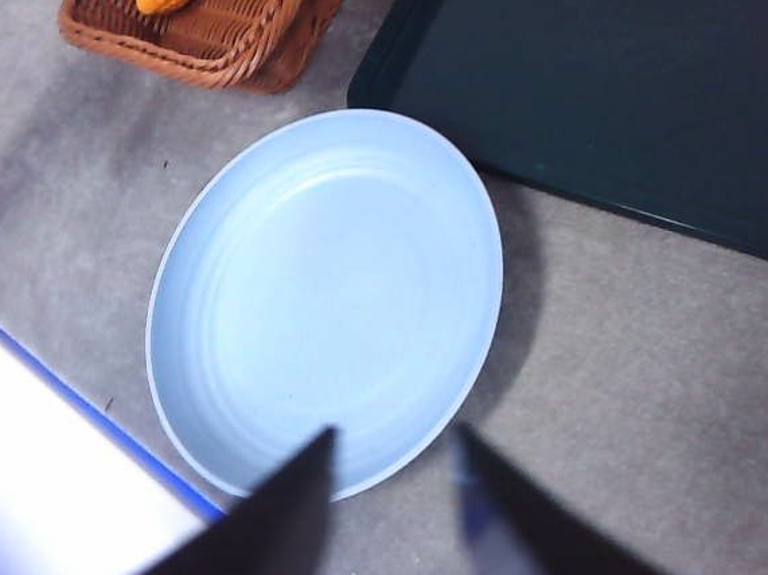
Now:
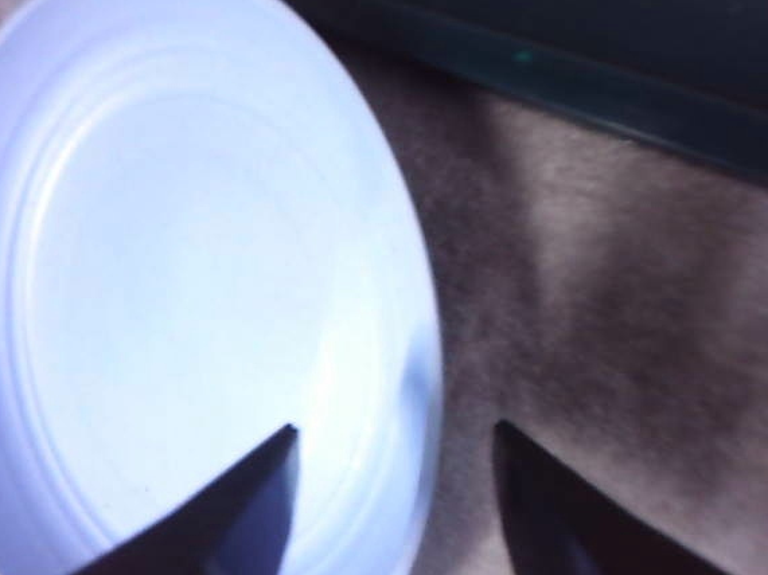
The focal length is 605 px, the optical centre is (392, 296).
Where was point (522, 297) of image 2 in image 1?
[538, 270]
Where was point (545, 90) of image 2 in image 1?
[553, 182]
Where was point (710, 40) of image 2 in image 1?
[621, 166]
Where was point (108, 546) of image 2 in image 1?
[257, 430]
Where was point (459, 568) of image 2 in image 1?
[497, 408]
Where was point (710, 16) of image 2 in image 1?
[621, 158]
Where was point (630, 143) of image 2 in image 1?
[588, 205]
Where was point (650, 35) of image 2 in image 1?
[597, 164]
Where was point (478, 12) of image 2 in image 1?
[523, 151]
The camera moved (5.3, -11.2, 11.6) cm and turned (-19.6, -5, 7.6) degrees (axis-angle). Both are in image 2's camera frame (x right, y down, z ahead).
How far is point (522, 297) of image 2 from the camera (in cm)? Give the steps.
In image 1: (538, 270)
Lens distortion: small
With the camera's turn undone = (538, 270) rotated by (19.6, 5, -7.6) degrees = (591, 22)
Shift in y = 22 - 297 = -275 px
Pixels from centre = 22 - 296 = -274 px
Depth = (focal length * move down - pixels from centre * move ahead) / shift = (605 * (-11.2) - (-274) * 11.6) / (-275) = (-6776 - (-3178.4)) / (-275) = -3597.6 / (-275) = 13.1 cm
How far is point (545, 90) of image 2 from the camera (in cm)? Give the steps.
In image 1: (553, 182)
Lens distortion: small
With the camera's turn undone = (553, 182) rotated by (19.6, 5, -7.6) degrees = (605, -94)
Shift in y = -94 - 90 = -184 px
Pixels from centre = -94 - 296 = -390 px
Depth = (focal length * move down - pixels from centre * move ahead) / shift = (605 * (-11.2) - (-390) * 11.6) / (-184) = (-6776 - (-4524)) / (-184) = -2252 / (-184) = 12.2 cm
